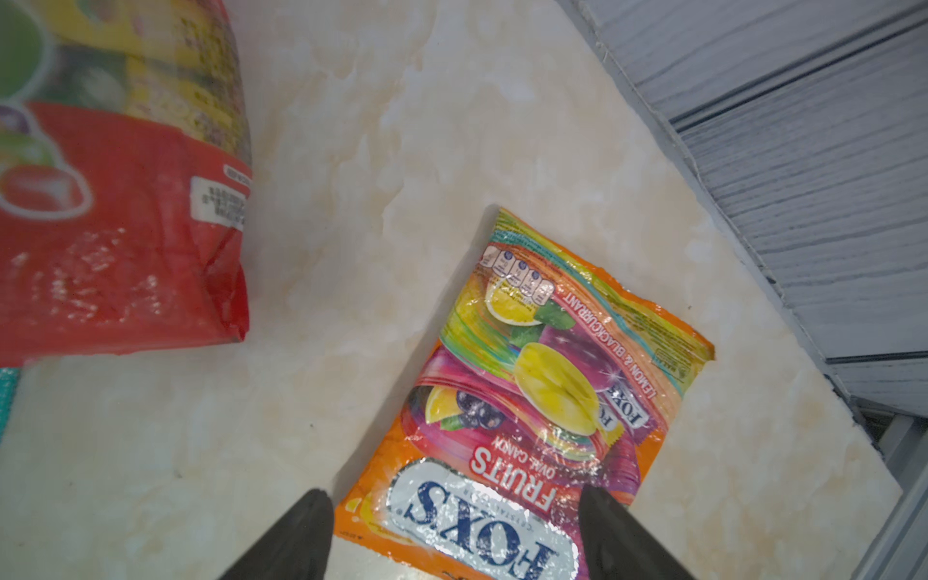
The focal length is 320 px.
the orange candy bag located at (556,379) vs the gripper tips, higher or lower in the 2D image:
higher
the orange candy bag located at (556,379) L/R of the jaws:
right
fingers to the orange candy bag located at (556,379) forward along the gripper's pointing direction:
70 mm
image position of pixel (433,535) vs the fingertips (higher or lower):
lower
